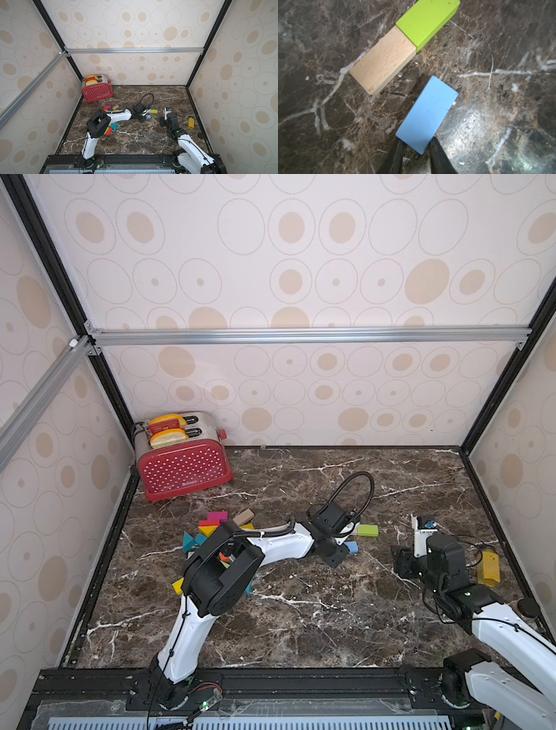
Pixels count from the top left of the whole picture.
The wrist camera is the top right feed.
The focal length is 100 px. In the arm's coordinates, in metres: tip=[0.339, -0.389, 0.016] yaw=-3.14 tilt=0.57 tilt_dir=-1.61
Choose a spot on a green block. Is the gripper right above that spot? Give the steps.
Green block: at (426, 21)
Spot straight below the gripper: (415, 141)
Offset right in the image ~ 0.011 m
Offset up in the image ~ 0.107 m
Image right, in the arm's axes = (cos(yaw), sin(yaw)) = (cos(-3.14), sin(-3.14)) = (-1.000, -0.002)
Image up, in the arm's axes = (-sin(yaw), cos(yaw)) = (0.002, -1.000)
Move = offset right * image right + offset up * image up = 0.011 * (-1.000, -0.002) + 0.107 * (0.002, -1.000) = (-0.011, -0.107) m
Target = tip + move = (0.339, -0.389) + (-0.011, -0.107) = (0.328, -0.496) m
Distance to move = sqrt((-0.011)**2 + (-0.107)**2) = 0.108 m
Lined up (within 0.02 m)? 0.108 >= 0.02, so no
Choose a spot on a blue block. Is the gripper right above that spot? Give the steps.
Blue block: at (426, 114)
Spot straight below the gripper: (415, 141)
Offset right in the image ~ 0.010 m
Offset up in the image ~ 0.026 m
Image right, in the arm's axes = (cos(yaw), sin(yaw)) = (cos(-3.14), sin(-3.14)) = (-1.000, -0.002)
Image up, in the arm's axes = (-sin(yaw), cos(yaw)) = (0.002, -1.000)
Move = offset right * image right + offset up * image up = 0.010 * (-1.000, -0.002) + 0.026 * (0.002, -1.000) = (-0.010, -0.026) m
Target = tip + move = (0.339, -0.389) + (-0.010, -0.026) = (0.329, -0.415) m
Distance to move = sqrt((-0.010)**2 + (-0.026)**2) = 0.028 m
Lined up (within 0.02 m)? 0.028 >= 0.02, so no
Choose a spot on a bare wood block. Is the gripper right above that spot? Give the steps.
Bare wood block: at (383, 61)
Spot straight below the gripper: (415, 141)
Offset right in the image ~ -0.029 m
Offset up in the image ~ 0.071 m
Image right, in the arm's axes = (cos(yaw), sin(yaw)) = (cos(-3.14), sin(-3.14)) = (-1.000, -0.002)
Image up, in the arm's axes = (-sin(yaw), cos(yaw)) = (0.002, -1.000)
Move = offset right * image right + offset up * image up = -0.029 * (-1.000, -0.002) + 0.071 * (0.002, -1.000) = (0.029, -0.071) m
Target = tip + move = (0.339, -0.389) + (0.029, -0.071) = (0.368, -0.460) m
Distance to move = sqrt(0.029**2 + (-0.071)**2) = 0.077 m
Lined up (within 0.02 m)? 0.077 >= 0.02, so no
